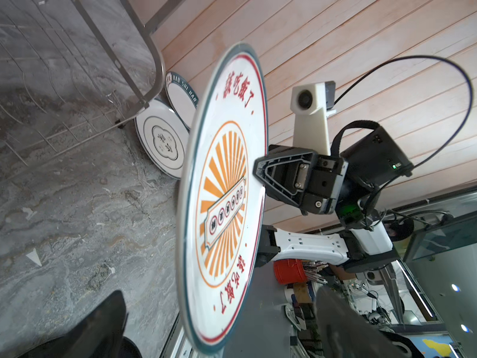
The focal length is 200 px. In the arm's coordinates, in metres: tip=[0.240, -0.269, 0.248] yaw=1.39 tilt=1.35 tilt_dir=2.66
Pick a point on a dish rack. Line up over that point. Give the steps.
Dish rack: pixel (39, 88)
Where the gripper would land: (26, 342)
Error right in the picture ≈ -0.134 m (as if seen from straight overhead; perspective puts the point's pixel right of the landing spot)
Error up in the picture ≈ 0.270 m
Picture right, in the arm's axes = (cos(yaw), sin(yaw)) = (cos(1.39), sin(1.39)) = (0.180, 0.984)
Picture up, in the arm's axes = (-sin(yaw), cos(yaw)) = (-0.984, 0.180)
Move = error right × picture right + error up × picture up = -0.134 × (0.180, 0.984) + 0.270 × (-0.984, 0.180) = (-0.290, -0.083) m
Target = tip + move = (0.240, -0.269) + (-0.290, -0.083) = (-0.050, -0.352) m
Length of the move = √((-0.290)² + (-0.083)²) = 0.302 m
Lined up to begin with (within 0.02 m)? 0.302 ≥ 0.02, so no
